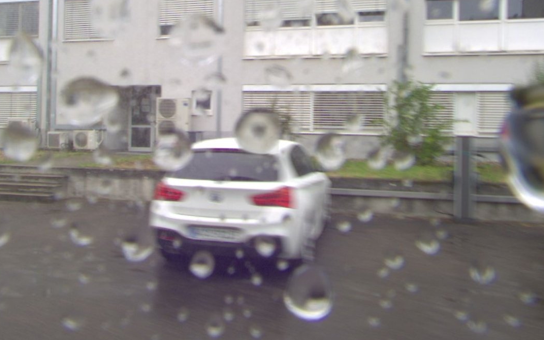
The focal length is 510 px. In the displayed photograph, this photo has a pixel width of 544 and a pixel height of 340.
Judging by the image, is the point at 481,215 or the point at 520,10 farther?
the point at 520,10

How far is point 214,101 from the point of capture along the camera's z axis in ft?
51.7

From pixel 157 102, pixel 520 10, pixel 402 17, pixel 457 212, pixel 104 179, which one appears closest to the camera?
pixel 457 212

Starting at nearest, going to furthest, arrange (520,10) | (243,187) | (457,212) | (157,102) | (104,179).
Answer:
(243,187) → (457,212) → (104,179) → (157,102) → (520,10)

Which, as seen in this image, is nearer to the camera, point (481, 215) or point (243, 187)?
point (243, 187)

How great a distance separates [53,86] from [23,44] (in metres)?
2.02

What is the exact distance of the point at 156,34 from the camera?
15937mm

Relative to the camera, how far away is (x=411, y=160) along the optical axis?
43.1 feet

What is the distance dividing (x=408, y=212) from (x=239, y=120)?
7233 millimetres

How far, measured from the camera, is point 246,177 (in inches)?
206

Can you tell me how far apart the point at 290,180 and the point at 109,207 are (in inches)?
212

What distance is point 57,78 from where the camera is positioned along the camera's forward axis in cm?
1644

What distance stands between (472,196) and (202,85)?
9197mm

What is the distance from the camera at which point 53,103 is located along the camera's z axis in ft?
54.5

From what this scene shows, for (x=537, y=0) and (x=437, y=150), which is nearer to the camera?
(x=437, y=150)

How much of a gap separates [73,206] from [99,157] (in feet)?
14.7

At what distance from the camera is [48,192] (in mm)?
10166

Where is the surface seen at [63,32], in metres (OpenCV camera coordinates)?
(-7.13, -4.51, 16.44)

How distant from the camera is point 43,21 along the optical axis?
650 inches

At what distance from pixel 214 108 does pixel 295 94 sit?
2557 millimetres

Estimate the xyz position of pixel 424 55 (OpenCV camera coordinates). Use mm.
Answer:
(4297, -3146, 14767)

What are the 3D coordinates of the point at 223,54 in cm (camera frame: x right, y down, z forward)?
(-153, -346, 1561)

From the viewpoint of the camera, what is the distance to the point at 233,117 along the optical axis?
1569 centimetres
